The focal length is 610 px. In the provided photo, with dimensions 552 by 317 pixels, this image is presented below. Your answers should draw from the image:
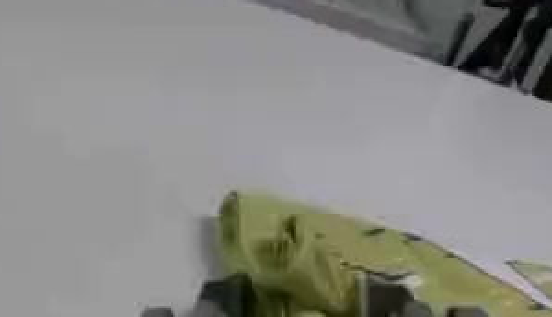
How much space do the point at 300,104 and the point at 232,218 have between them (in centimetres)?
18.7

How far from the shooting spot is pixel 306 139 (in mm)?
375

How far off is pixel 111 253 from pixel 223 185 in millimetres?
81

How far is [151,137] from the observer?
312mm

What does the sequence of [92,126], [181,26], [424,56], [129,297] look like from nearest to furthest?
1. [129,297]
2. [92,126]
3. [181,26]
4. [424,56]

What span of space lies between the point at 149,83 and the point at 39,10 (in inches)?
4.56

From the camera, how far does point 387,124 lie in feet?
1.469

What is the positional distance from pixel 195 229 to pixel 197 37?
0.258m

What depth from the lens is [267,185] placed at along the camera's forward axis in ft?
1.007

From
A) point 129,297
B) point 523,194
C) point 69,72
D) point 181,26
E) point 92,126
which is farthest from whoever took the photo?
point 181,26

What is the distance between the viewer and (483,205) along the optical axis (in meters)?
0.373

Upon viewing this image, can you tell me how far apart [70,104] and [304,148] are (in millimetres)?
134

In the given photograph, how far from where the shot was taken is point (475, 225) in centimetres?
34.5

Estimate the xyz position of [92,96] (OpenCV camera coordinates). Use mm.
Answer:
(-100, -34, 331)

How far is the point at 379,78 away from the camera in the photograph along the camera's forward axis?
0.544 meters

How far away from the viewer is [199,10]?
1.822 feet

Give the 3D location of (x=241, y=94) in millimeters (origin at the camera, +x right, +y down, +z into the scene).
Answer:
(-23, -42, 405)

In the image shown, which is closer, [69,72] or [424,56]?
[69,72]

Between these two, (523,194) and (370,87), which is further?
(370,87)

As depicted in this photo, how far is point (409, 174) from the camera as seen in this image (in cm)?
37.8

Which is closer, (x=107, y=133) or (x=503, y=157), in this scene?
(x=107, y=133)

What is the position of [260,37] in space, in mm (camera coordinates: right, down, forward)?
(-14, -106, 535)

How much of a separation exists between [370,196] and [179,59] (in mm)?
173
